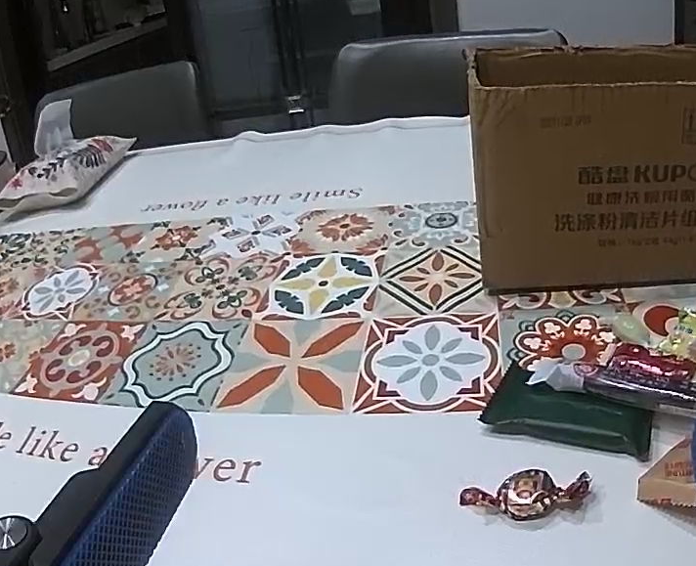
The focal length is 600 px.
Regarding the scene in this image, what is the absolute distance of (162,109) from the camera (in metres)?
0.994

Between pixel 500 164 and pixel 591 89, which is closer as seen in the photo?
pixel 591 89

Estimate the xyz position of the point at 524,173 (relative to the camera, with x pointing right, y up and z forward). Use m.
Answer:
(0.112, 0.070, 0.369)

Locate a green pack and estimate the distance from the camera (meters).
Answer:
(569, 411), 0.298 meters

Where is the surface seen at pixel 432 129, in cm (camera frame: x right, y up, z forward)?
(11.1, 20.4, 77.8)

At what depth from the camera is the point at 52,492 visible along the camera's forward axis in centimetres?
32.1

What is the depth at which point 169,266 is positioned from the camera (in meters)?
0.551

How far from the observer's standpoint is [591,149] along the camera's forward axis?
1.147 ft

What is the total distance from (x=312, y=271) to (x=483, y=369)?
19.0 centimetres

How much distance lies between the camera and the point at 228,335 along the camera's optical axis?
438 millimetres

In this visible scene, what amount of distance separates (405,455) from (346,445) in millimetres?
34

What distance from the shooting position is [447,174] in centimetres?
63.5

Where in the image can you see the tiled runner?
(217, 316)

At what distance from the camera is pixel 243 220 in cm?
61.3

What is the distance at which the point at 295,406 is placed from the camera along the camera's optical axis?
36.1 cm

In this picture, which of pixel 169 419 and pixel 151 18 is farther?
pixel 151 18

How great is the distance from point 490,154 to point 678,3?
1.370 m

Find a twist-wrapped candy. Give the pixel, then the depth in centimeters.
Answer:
[527, 497], 25.7 centimeters

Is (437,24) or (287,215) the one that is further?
(437,24)

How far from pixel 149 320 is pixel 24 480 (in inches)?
7.03
